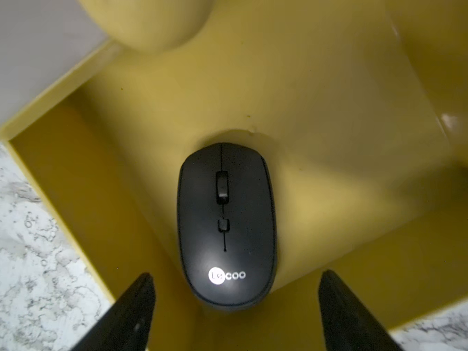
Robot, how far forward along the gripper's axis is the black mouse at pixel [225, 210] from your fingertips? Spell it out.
Four centimetres
